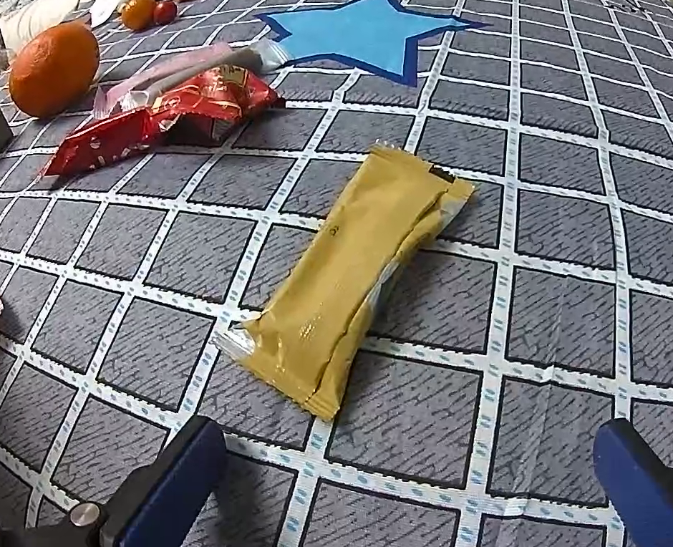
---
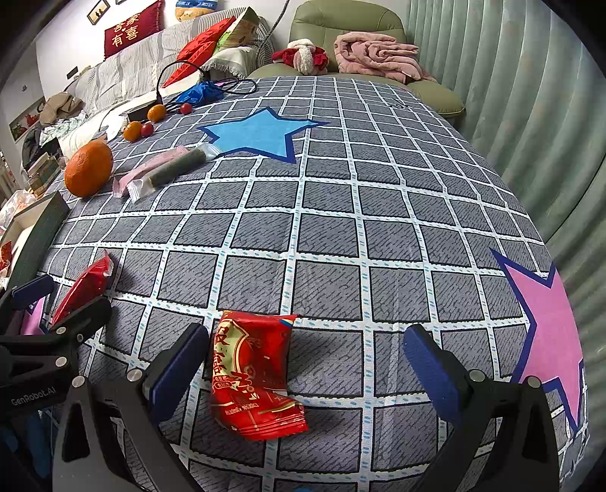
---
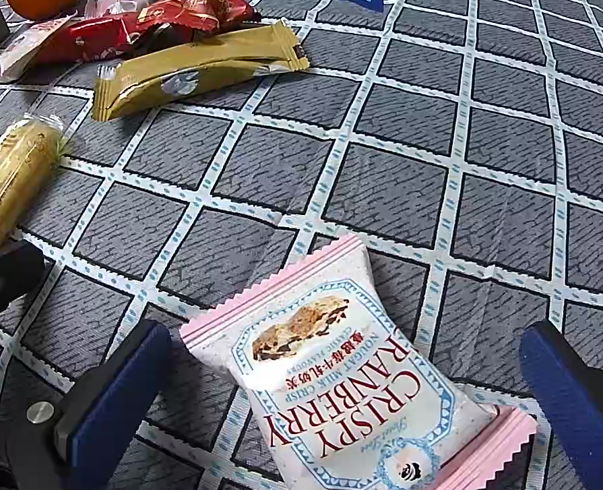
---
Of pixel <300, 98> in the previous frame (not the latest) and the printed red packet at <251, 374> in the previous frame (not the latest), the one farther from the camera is pixel <300, 98> in the previous frame (not the latest).
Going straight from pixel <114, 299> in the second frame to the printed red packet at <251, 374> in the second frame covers 115 millimeters.
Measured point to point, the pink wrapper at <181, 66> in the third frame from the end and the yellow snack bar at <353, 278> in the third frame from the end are 194 millimeters apart.
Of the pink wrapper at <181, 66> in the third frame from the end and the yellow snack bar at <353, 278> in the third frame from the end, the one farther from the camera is the pink wrapper.
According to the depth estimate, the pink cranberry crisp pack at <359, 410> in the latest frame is 86 millimeters from the camera.
